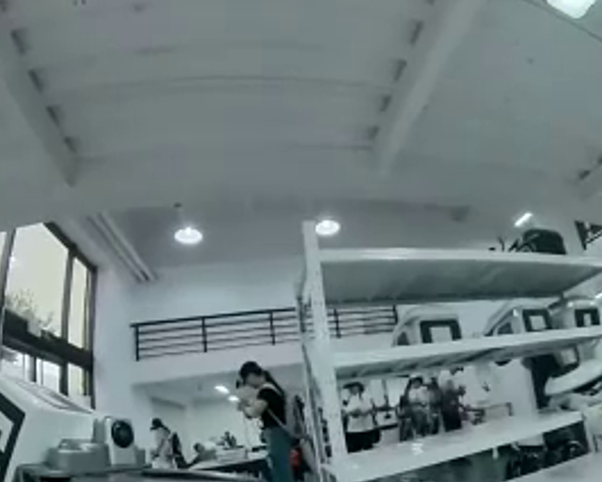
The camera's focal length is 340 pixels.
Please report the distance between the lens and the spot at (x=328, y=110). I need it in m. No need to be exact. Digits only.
2.12
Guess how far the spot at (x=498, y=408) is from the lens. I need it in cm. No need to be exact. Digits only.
383
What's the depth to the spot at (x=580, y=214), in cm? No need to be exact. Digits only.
249
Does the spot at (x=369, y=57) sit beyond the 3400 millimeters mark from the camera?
no
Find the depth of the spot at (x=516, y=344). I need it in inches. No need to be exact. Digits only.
50
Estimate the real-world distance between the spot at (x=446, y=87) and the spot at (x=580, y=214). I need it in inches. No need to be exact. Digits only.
70
